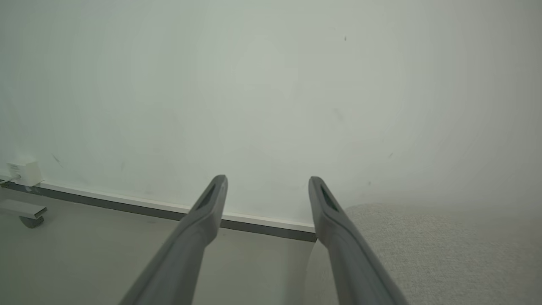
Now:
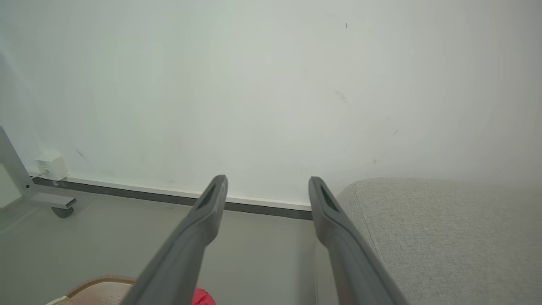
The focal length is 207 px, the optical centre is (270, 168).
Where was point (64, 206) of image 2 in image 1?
[33, 215]
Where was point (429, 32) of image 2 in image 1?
[431, 50]
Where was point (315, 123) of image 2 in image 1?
[309, 139]
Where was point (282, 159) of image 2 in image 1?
[273, 175]
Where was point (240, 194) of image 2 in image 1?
[229, 210]
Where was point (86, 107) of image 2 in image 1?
[64, 110]
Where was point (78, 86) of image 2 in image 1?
[57, 87]
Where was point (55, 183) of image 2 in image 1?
[27, 188]
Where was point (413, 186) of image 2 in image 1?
[415, 216]
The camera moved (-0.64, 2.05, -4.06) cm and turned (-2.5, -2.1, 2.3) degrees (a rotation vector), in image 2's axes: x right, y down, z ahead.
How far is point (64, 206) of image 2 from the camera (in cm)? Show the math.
In image 1: (33, 215)
Lens distortion: too large to triangulate
Depth by eye ~ 66.8 cm
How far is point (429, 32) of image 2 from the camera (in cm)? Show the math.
In image 1: (431, 50)
Lens distortion: too large to triangulate
Depth by eye ~ 43.9 cm
